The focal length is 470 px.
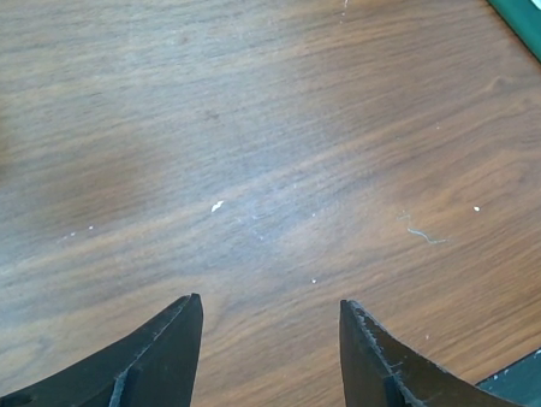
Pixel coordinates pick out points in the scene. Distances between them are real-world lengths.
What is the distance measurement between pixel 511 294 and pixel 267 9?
1.034 feet

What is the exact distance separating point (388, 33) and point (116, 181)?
0.202 m

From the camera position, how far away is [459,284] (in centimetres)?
37.8

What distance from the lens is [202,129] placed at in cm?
28.4

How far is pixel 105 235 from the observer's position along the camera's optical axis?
273mm

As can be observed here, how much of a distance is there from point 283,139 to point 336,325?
142mm

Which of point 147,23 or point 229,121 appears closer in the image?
point 147,23

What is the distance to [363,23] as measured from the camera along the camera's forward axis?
12.22 inches

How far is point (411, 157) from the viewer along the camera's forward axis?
0.341 metres

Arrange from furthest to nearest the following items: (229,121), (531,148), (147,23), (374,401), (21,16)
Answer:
(531,148) > (229,121) > (147,23) > (21,16) > (374,401)

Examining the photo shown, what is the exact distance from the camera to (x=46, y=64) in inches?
9.85

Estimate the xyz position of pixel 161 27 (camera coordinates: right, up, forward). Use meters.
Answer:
(-0.060, 0.097, 0.267)

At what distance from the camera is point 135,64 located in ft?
0.870

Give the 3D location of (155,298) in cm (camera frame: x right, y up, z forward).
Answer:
(-7.0, -5.8, 28.9)

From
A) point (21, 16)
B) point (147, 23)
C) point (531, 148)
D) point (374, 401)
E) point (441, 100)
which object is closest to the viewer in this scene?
point (374, 401)

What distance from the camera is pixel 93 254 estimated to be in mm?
272

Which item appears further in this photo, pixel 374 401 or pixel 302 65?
pixel 302 65

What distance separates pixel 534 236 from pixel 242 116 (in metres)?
0.287

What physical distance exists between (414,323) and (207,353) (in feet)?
0.553

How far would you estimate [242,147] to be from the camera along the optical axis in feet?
0.964

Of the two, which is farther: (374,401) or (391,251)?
(391,251)

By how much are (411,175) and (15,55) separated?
0.258 meters

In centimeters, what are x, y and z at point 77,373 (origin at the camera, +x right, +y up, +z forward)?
(-3.5, -3.1, 8.5)
